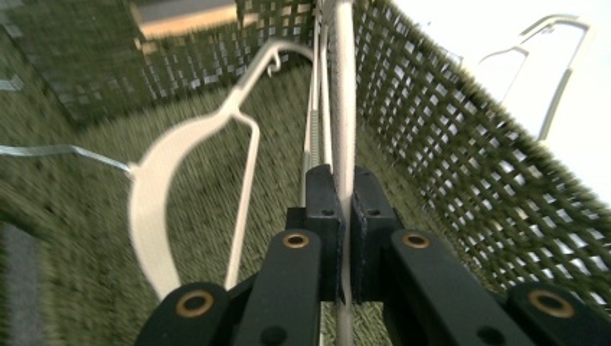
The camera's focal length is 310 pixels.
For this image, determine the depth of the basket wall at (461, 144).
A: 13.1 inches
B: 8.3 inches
B
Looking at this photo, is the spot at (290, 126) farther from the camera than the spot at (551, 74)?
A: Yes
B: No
B
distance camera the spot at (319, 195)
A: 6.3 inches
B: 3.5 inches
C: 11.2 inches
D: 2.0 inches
B
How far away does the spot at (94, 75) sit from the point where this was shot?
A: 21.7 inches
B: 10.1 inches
B
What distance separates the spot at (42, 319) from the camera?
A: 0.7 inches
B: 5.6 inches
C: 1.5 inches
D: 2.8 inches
B
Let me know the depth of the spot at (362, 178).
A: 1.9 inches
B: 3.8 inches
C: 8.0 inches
B
